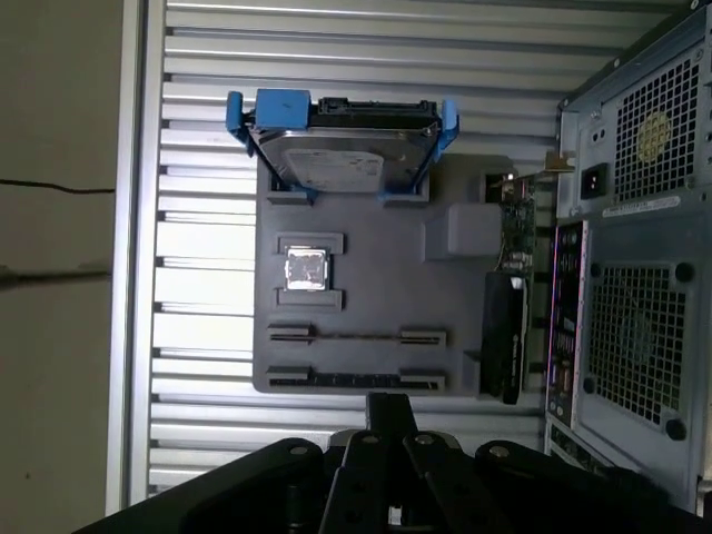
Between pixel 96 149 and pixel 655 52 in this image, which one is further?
pixel 96 149

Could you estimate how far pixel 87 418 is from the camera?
1.201 meters

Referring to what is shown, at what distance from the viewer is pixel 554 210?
379 mm

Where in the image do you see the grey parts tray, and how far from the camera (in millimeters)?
(378,239), 371 millimeters

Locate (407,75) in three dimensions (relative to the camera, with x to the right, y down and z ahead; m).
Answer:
(0.044, -0.169, 0.376)

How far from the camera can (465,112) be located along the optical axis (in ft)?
1.237

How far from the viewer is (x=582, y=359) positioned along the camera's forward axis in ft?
1.050

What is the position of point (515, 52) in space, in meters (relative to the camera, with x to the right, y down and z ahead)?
(0.137, -0.189, 0.376)

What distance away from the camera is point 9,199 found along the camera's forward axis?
3.918 feet

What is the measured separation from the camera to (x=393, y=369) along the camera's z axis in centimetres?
37.3

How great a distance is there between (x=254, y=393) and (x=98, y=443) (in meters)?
1.101

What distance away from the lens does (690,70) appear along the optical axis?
9.63 inches

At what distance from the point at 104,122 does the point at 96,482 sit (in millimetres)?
995

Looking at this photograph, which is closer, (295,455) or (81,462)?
(295,455)

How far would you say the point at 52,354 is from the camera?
119.4cm

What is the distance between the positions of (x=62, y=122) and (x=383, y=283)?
123.0 cm

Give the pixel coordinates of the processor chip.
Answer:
[306,272]

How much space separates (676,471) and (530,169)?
0.246 meters

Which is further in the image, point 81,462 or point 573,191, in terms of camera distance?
point 81,462
